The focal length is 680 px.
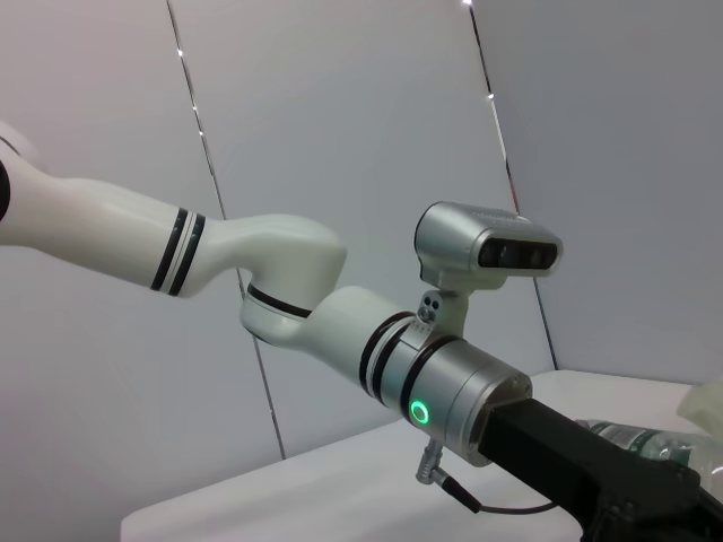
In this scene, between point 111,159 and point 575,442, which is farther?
point 111,159

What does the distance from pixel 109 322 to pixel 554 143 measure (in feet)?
1.89

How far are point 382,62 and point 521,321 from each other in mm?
401

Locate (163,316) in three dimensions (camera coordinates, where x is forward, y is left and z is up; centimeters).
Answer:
(81.4, 24.4, -5.3)

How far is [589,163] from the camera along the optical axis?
80.6 cm

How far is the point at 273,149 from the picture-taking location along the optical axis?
2.831 ft

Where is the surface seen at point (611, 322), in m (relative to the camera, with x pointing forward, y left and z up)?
(0.838, -0.296, -0.061)

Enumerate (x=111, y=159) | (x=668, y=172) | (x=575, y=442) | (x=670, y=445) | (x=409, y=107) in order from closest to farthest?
(x=575, y=442), (x=670, y=445), (x=668, y=172), (x=111, y=159), (x=409, y=107)

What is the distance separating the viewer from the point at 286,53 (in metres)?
0.87

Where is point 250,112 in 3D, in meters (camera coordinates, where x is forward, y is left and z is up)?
(0.856, 0.148, 0.200)

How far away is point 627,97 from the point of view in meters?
0.73

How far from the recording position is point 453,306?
17.35 inches

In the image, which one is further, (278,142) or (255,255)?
(278,142)

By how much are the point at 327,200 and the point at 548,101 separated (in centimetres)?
30.1

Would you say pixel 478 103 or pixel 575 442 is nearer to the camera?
pixel 575 442

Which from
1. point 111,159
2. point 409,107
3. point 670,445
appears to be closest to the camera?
point 670,445

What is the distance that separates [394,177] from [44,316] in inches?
17.93

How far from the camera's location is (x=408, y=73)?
0.92 metres

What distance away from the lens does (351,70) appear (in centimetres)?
89.6

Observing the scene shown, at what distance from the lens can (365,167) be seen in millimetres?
898

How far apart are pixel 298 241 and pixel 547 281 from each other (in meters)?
0.54

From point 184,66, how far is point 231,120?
0.08 m

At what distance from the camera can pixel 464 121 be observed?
94.1 cm
